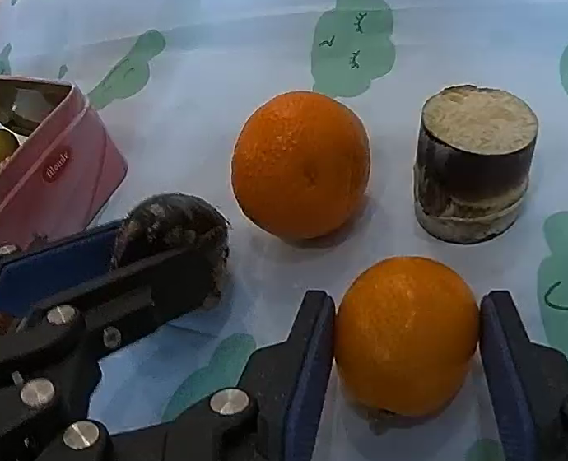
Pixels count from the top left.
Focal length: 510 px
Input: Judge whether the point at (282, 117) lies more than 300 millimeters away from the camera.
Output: No.
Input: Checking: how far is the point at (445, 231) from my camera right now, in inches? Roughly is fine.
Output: Maybe 6 inches.
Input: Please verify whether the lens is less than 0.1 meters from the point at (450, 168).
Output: No.
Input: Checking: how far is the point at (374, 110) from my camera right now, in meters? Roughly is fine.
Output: Its depth is about 0.20 meters.
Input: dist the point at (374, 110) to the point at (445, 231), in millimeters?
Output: Roughly 76 millimeters in a straight line.
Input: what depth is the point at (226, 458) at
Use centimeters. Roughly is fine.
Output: Roughly 8 centimeters from the viewpoint.
